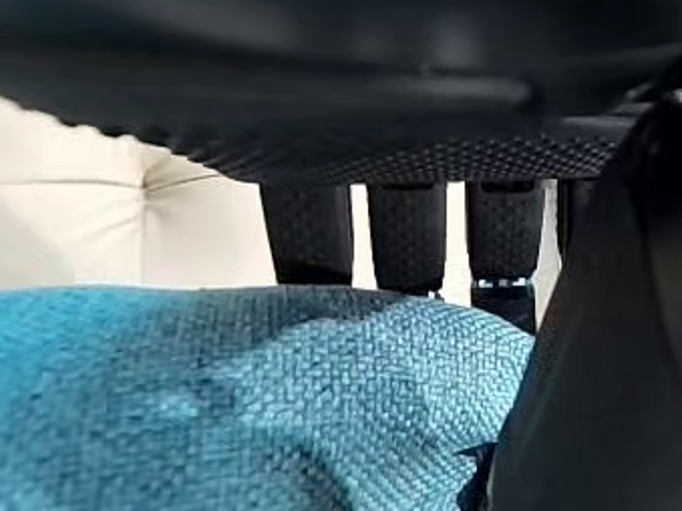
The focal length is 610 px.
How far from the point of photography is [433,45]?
2.34 inches

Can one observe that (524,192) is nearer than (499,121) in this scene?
No

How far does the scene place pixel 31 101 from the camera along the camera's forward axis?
7.8 cm

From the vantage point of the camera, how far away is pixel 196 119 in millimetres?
76

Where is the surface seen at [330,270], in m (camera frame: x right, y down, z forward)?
(-0.002, 0.003, 0.142)

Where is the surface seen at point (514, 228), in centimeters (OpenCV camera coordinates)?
(3.5, -0.6, 12.1)

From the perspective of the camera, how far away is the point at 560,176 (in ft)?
0.308

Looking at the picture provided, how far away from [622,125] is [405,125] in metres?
0.030

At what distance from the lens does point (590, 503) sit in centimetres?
7.4

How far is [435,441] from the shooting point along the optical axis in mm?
89

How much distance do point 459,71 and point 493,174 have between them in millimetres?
33

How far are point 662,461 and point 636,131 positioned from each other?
0.038 meters

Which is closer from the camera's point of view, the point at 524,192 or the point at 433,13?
the point at 433,13

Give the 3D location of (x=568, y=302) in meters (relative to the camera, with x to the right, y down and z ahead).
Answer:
(0.030, 0.006, 0.077)

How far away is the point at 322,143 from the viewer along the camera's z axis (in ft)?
0.275

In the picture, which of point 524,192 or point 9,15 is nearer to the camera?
point 9,15

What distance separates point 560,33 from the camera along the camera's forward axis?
0.055 m

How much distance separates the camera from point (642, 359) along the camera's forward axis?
0.064 meters
